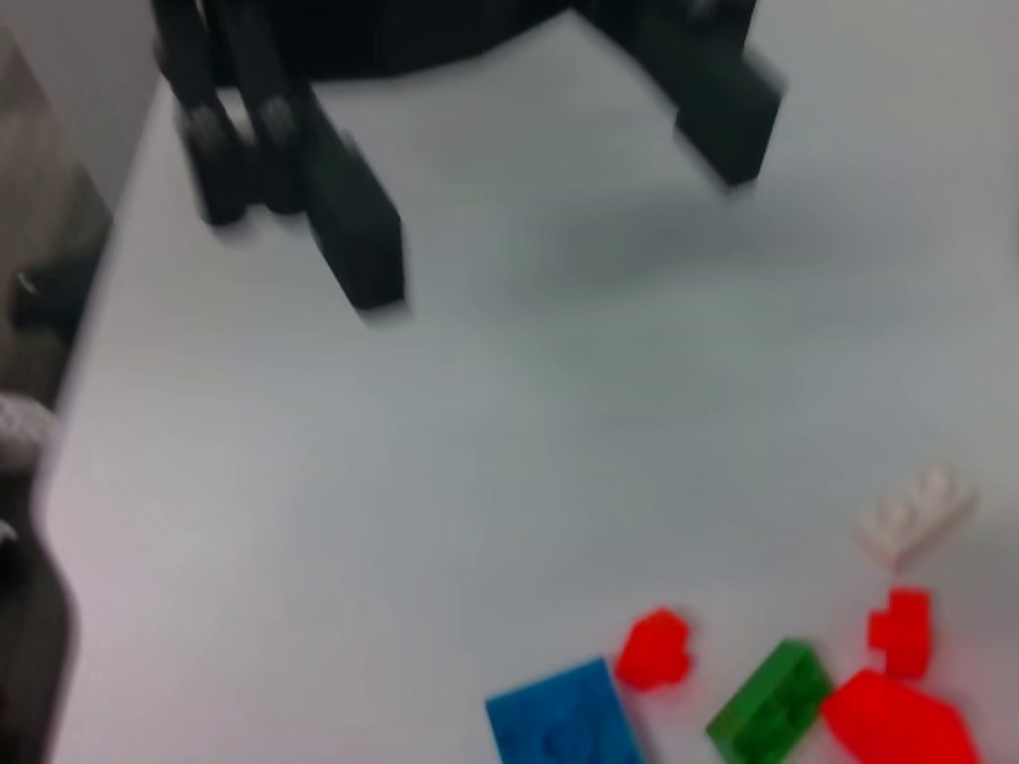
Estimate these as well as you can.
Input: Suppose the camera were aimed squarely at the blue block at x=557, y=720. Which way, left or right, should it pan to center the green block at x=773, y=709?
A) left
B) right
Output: B
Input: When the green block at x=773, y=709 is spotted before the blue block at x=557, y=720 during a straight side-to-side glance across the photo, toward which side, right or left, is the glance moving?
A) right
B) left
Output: B
